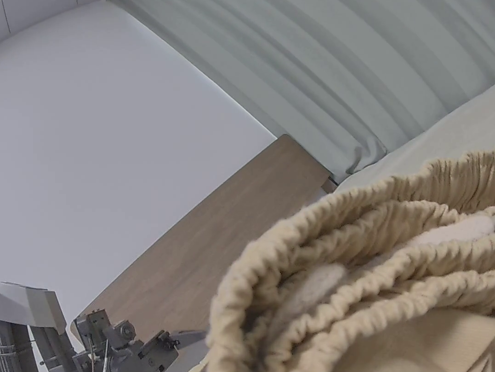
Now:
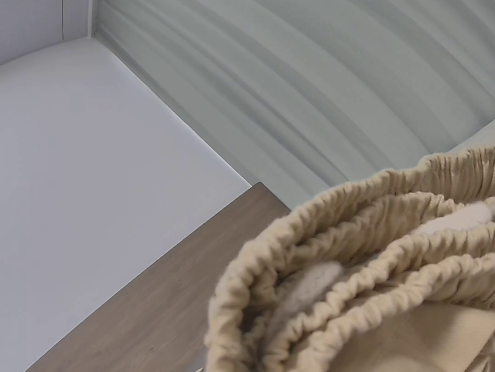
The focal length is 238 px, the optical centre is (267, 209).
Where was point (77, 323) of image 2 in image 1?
[126, 266]
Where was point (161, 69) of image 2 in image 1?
[185, 27]
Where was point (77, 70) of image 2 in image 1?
[96, 32]
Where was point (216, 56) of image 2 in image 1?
[244, 14]
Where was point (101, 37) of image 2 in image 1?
[116, 0]
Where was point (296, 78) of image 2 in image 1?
[324, 35]
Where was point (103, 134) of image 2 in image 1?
[132, 91]
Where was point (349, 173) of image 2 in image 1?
[372, 124]
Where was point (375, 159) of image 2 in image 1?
[396, 111]
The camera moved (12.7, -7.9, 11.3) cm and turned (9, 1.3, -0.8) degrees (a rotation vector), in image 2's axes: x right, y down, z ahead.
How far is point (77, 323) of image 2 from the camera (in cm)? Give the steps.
In image 1: (126, 266)
Lens distortion: too large to triangulate
Depth ~ 72.0 cm
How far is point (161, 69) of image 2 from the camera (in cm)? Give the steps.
In image 1: (185, 27)
Lens distortion: too large to triangulate
Depth ~ 130.8 cm
